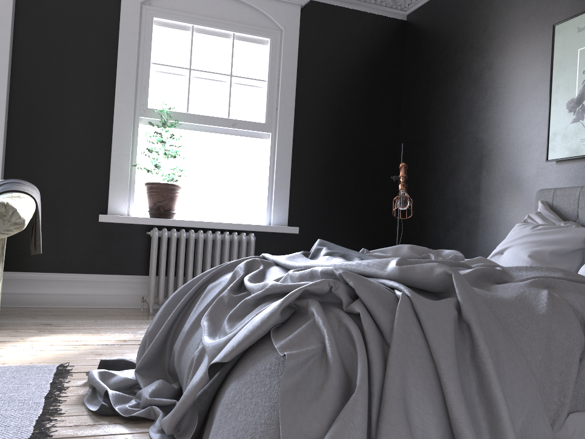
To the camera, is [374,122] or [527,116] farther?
[374,122]

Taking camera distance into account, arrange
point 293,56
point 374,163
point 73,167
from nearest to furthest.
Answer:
point 73,167, point 293,56, point 374,163

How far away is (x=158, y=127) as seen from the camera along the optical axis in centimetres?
522

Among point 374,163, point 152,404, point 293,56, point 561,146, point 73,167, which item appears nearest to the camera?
point 152,404

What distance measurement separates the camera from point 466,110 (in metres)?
5.26

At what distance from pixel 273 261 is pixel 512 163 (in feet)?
9.04

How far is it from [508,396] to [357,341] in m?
0.53

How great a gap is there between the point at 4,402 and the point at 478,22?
4.95 m

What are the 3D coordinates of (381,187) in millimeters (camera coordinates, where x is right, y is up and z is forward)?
(1042, 381, 6334)

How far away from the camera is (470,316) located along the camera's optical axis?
1.65 meters

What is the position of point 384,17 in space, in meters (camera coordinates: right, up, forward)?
(1.08, 2.37, 6.35)

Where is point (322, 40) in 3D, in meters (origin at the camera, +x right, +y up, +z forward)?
(0.34, 2.01, 6.09)

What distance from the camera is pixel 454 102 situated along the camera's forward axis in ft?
17.9

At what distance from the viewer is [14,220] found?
11.5 feet

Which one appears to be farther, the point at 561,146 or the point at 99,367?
the point at 561,146

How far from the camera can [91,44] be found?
527 centimetres

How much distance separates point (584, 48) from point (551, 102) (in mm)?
434

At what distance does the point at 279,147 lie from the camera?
5766 mm

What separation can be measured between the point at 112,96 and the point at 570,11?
411 cm

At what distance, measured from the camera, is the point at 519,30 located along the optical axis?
15.2 feet

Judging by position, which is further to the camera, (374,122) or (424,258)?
(374,122)

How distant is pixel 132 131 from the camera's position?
530 cm

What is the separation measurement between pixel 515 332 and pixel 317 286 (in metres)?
0.70
